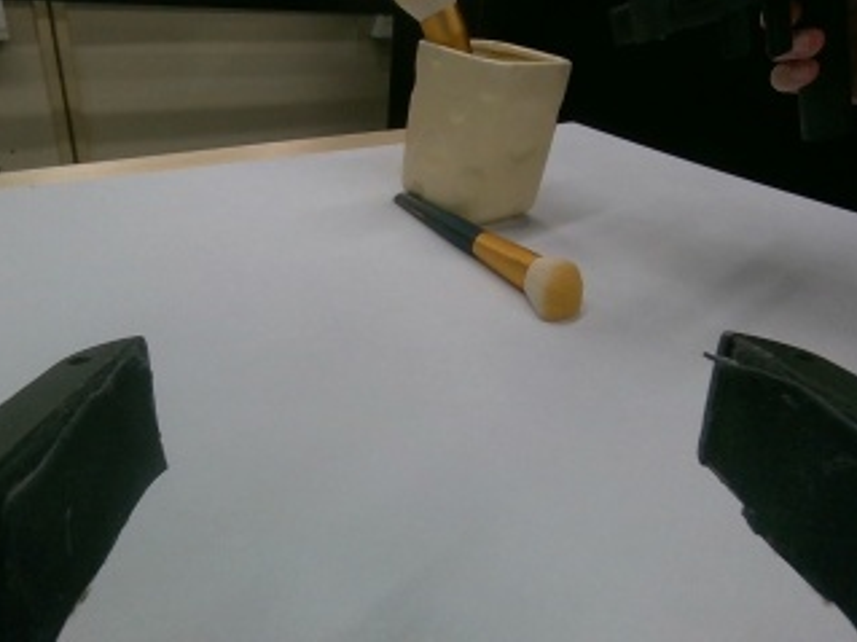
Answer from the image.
Width across the cream square cup, please. Give it in mm. A rough figure will do.
99 millimeters

